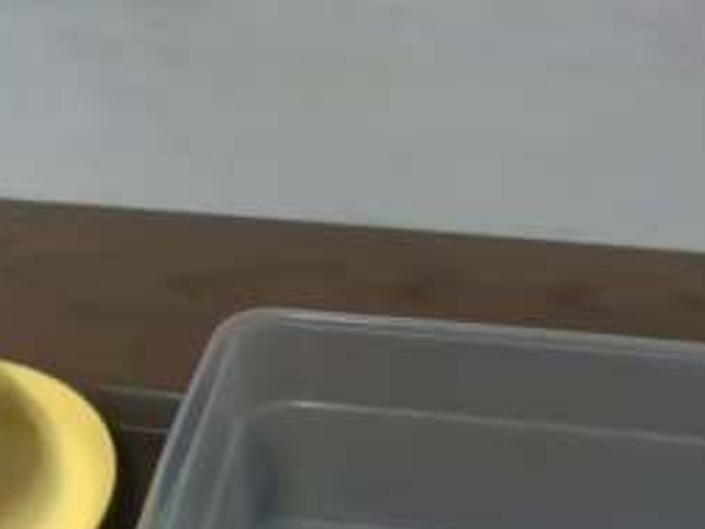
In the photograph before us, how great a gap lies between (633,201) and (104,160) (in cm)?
34.9

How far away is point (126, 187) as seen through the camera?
619 millimetres

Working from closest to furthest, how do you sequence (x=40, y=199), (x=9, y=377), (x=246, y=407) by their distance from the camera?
1. (x=246, y=407)
2. (x=9, y=377)
3. (x=40, y=199)

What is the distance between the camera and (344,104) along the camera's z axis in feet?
1.924

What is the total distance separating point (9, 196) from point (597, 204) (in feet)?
1.313

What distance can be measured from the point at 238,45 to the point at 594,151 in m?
0.233

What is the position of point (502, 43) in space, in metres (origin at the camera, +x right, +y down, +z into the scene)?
(0.088, -0.132, 0.566)

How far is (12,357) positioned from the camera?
441 mm

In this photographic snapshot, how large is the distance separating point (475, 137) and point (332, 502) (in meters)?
0.321

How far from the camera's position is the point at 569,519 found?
0.330 meters

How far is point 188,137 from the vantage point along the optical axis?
0.602m

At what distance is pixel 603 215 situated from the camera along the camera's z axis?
0.605 meters

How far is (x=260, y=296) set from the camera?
51.5 centimetres

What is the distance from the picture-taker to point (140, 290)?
1.685ft

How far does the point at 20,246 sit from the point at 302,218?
0.186 m

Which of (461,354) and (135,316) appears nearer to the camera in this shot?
(461,354)

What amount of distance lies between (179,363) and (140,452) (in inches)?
3.03

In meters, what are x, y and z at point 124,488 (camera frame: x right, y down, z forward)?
(-0.093, 0.091, 0.355)

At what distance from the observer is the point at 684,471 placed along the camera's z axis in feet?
1.031

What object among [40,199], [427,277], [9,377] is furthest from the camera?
[40,199]

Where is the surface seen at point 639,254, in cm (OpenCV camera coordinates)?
(18.1, -0.5, 59.9)

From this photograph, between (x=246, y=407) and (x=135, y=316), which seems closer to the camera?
(x=246, y=407)

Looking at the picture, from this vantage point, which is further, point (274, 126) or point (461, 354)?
point (274, 126)
